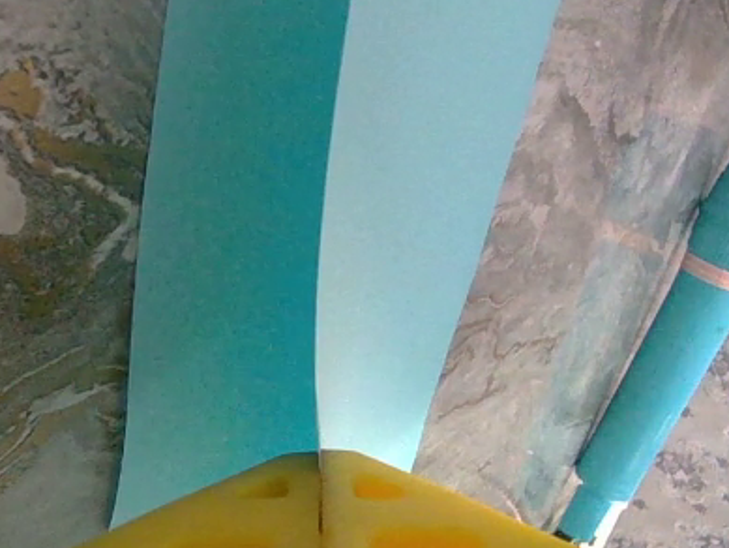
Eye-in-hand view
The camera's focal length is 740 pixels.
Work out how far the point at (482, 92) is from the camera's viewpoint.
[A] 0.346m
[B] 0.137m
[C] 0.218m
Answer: B
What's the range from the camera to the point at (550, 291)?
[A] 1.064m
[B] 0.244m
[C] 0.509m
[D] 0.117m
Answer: B
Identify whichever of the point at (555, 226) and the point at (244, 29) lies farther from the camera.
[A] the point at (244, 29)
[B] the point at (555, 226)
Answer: B
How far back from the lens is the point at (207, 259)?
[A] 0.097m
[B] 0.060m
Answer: A
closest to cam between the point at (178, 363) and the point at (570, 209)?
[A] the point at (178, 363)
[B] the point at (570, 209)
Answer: A
